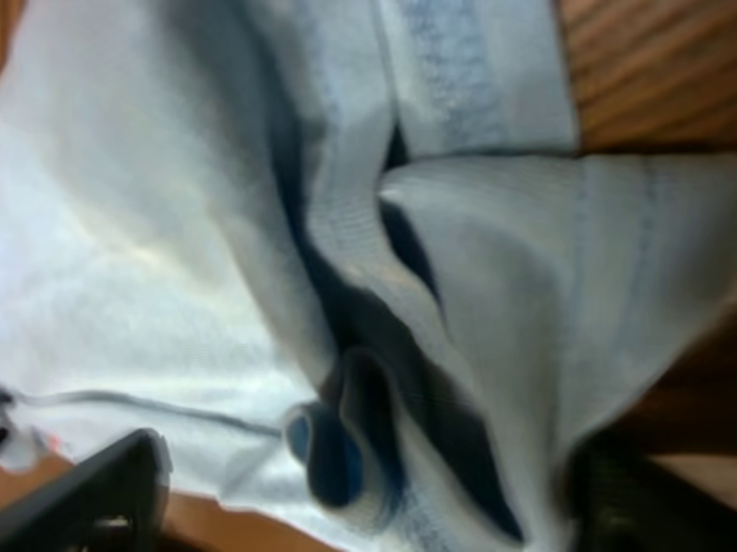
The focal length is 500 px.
depth of point [504, 469]
[m] Answer: 0.084
Looking at this photo, what's the depth of point [266, 66]? [m] Answer: 0.072
Quick one: point [171, 425] nearer the lens than point [473, 259]? (Y/N) Answer: N
What's the depth to point [571, 223]? [m] Answer: 0.062
